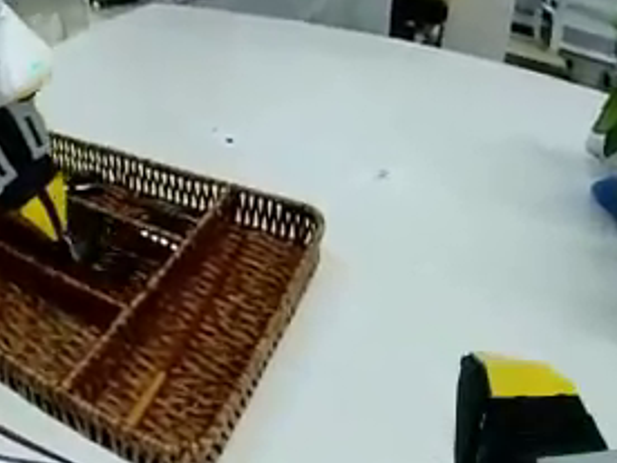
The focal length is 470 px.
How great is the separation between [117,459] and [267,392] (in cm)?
11.5

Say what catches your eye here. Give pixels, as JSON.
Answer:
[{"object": "tray", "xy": [217, 412]}]

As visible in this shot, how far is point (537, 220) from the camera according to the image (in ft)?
1.78

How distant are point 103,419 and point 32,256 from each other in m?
0.21

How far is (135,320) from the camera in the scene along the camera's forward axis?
0.32m

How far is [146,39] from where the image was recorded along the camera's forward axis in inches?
36.82

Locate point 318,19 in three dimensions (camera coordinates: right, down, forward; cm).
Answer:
(4.4, -53.2, 111.8)

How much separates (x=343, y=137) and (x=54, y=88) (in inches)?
19.40

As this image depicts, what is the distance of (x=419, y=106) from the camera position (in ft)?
2.53

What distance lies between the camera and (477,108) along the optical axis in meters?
0.80

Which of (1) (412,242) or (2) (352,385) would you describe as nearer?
(2) (352,385)

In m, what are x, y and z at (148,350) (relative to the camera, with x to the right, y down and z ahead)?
(-0.115, 0.091, 0.332)

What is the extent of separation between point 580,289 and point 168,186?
45.2 centimetres

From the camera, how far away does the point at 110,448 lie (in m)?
0.27

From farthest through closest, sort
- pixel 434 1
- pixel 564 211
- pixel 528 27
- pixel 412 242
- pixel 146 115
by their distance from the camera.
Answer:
pixel 528 27 > pixel 434 1 > pixel 146 115 > pixel 564 211 > pixel 412 242

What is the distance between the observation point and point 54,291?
334 mm

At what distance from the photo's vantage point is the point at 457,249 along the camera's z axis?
484 mm

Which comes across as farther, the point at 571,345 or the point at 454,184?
the point at 454,184
